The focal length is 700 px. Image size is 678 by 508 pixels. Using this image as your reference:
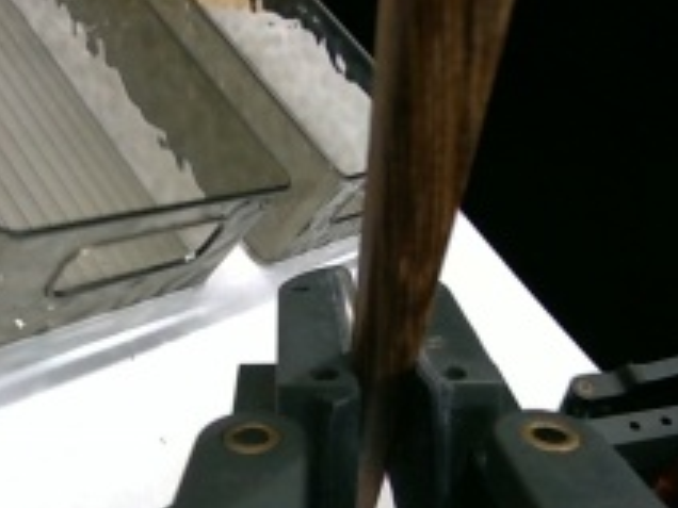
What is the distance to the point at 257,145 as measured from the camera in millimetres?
327

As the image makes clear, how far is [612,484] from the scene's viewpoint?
63mm

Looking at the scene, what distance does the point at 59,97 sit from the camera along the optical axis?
1.230ft

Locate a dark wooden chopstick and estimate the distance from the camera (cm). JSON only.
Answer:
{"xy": [423, 183], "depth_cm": 6.4}

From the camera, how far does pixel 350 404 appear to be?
78 millimetres

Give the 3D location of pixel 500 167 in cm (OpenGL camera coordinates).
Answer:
(27.5, 14.8, -121.8)

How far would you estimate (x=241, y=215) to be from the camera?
0.31 meters

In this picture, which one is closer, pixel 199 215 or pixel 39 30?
pixel 199 215

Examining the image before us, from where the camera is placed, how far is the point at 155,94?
1.167ft

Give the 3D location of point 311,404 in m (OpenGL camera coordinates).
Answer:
(-0.003, -0.017, -0.078)

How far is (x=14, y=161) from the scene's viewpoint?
32.4cm

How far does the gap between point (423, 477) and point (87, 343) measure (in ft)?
0.78

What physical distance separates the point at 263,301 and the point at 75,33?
182mm

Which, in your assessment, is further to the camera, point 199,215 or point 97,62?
point 97,62

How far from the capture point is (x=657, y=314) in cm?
113.9

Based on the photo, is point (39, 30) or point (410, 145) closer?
point (410, 145)

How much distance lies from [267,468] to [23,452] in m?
0.21

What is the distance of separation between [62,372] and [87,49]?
0.20 m
